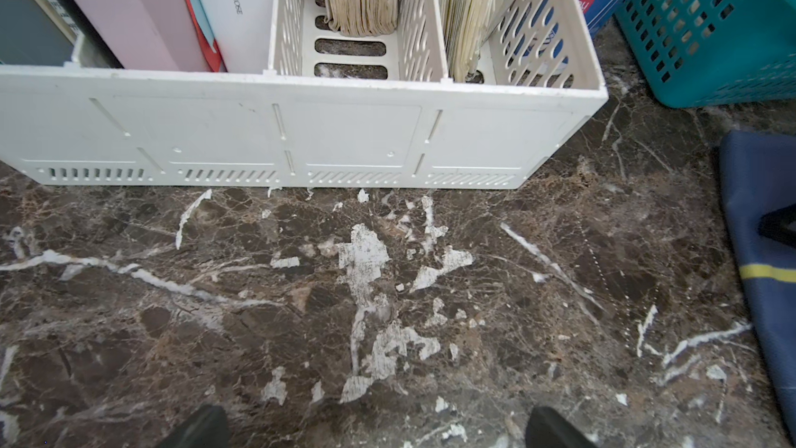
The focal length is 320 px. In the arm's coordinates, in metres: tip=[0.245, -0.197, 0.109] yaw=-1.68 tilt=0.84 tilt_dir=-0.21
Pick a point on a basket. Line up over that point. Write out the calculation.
Basket: at (732, 34)
Going straight down, the gripper lands at: (357, 397)
Offset right in the image ≈ 0.241 m
Offset up in the image ≈ 0.211 m
Image right, in the arm's axes = (cos(yaw), sin(yaw)) = (cos(-1.68), sin(-1.68)) = (-0.109, -0.994)
Image up, in the arm's axes = (-sin(yaw), cos(yaw)) = (0.994, -0.109)
Move = offset right × image right + offset up × image up = 0.241 × (-0.109, -0.994) + 0.211 × (0.994, -0.109) = (0.183, -0.263) m
Target = tip + move = (0.245, -0.197) + (0.183, -0.263) = (0.428, -0.460) m
Length of the move = √(0.183² + (-0.263)²) = 0.320 m
Lined up before the move (within 0.02 m)? 0.320 ≥ 0.02, so no
